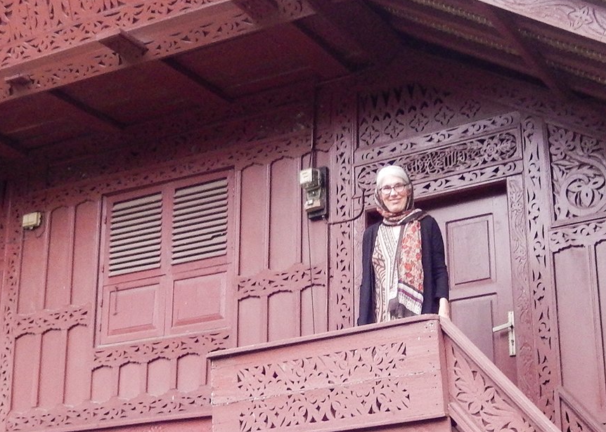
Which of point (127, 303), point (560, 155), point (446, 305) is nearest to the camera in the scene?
point (446, 305)

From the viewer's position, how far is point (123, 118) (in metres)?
8.67

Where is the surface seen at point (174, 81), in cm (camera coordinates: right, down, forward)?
(-93, -98, 808)

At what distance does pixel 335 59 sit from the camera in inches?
303

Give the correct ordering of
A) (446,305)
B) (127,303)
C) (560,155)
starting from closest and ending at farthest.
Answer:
(446,305) → (560,155) → (127,303)

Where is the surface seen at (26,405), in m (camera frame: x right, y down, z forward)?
(-2.12, 1.46, 8.35)

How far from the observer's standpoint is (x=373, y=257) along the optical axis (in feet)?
21.3

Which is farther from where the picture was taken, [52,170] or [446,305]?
[52,170]

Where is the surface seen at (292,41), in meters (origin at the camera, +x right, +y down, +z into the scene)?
(-0.06, -1.19, 7.53)

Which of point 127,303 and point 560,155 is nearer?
point 560,155

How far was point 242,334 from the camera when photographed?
7.65 metres

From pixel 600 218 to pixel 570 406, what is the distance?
1.19 metres

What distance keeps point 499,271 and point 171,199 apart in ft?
9.16

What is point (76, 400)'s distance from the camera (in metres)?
8.13

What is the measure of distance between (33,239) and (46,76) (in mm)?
1531

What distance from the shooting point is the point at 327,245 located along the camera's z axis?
7.52m

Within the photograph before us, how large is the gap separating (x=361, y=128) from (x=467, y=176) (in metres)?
0.96

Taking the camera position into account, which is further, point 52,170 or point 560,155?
point 52,170

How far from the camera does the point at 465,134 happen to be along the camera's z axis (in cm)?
718

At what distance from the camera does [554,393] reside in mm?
6238

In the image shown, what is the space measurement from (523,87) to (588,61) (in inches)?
33.5

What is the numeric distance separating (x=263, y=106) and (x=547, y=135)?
2.29 metres

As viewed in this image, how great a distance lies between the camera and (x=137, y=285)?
8279mm
